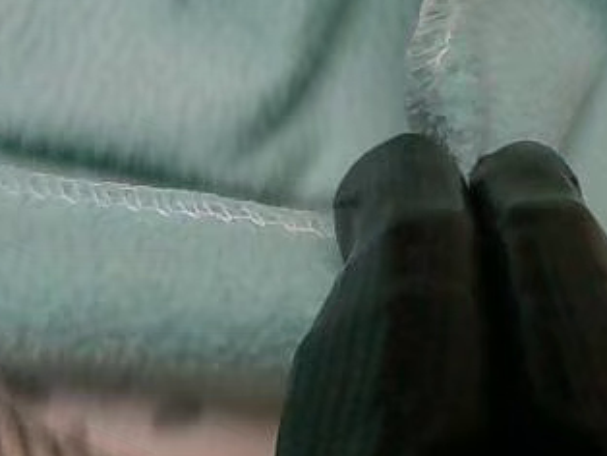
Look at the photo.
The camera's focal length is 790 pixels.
> I'd like to know how much farther the spot at pixel 111,55 is than the spot at pixel 486,342 from where the camera is.
5.4 cm
> is the spot at pixel 58,124 closer than 28 cm to the camera
yes
> depth of the spot at pixel 167,91
11.5 cm
> Could you estimate how far the spot at pixel 190,165 is from the camera?
11.2 cm
> What's the depth to the spot at pixel 265,290?
10.5 cm
> Distance of the spot at pixel 486,342 relative to the spot at pixel 58,124?
7.5 cm
> What distance is the spot at pixel 182,95 from the camera at?
11.4 cm
> how far is it the spot at pixel 190,165 to the spot at pixel 111,55
2.2 cm
